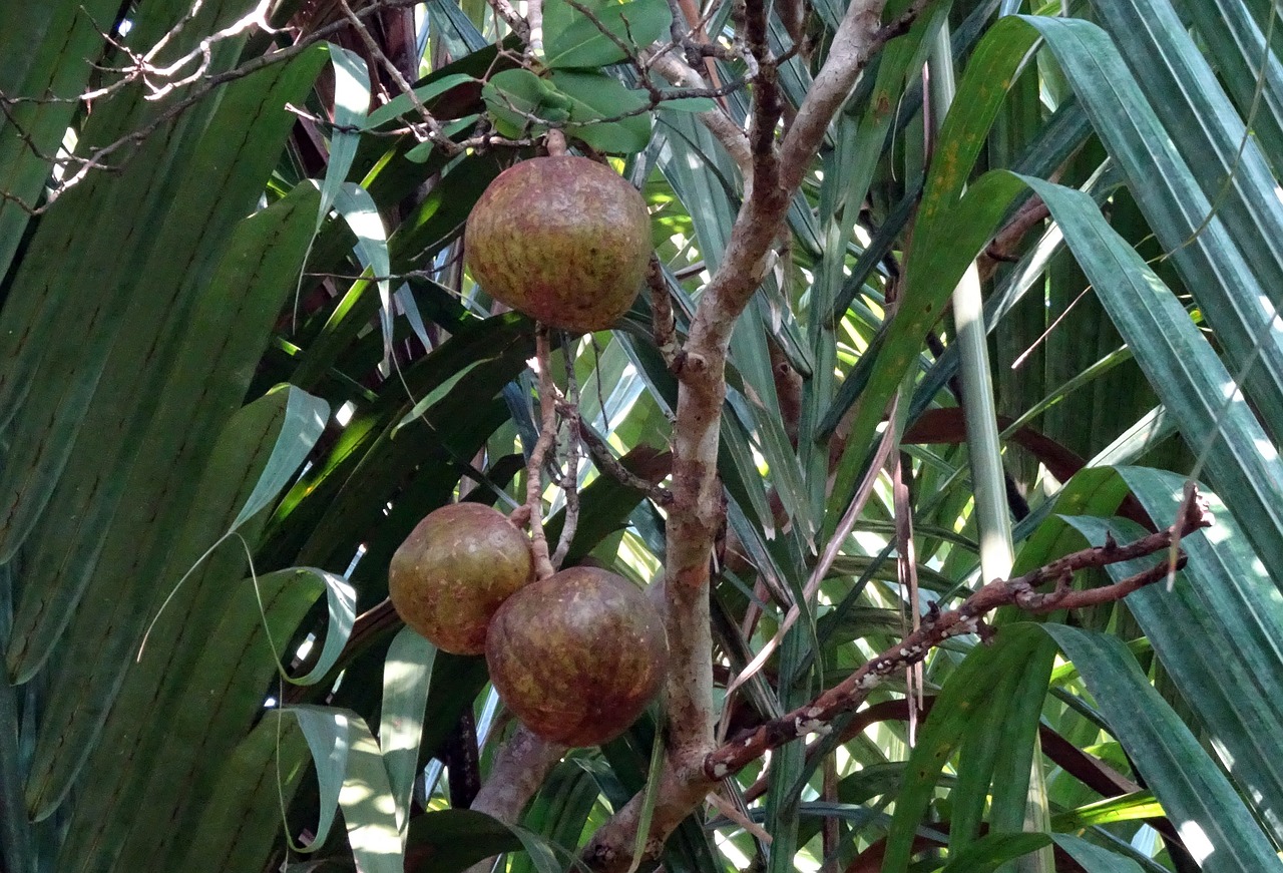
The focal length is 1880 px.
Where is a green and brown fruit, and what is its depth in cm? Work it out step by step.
Pixel: (561, 242)
Edges: (472, 209), (645, 273)
Apparent size = sqrt((645 - 472)^2 + (273 - 209)^2) = 184 px
Actual size ≈ 10.3 cm
Distance = focal length * actual size / apparent size = 1880 * 10.3 / 184 = 105.2 cm
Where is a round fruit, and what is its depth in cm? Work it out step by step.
Pixel: (577, 655)
Edges: (490, 680), (663, 630)
Apparent size = sqrt((663 - 490)^2 + (680 - 630)^2) = 180 px
Actual size ≈ 10.0 cm
Distance = focal length * actual size / apparent size = 1880 * 10.0 / 180 = 104.4 cm
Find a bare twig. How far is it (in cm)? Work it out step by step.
Pixel: (962, 626)
Edges: (705, 762), (1209, 515)
Apparent size = sqrt((1209 - 705)^2 + (762 - 515)^2) = 561 px
Actual size ≈ 31.0 cm
Distance = focal length * actual size / apparent size = 1880 * 31.0 / 561 = 103.9 cm
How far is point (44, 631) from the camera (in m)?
1.460
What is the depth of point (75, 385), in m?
1.491
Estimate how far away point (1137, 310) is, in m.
1.014
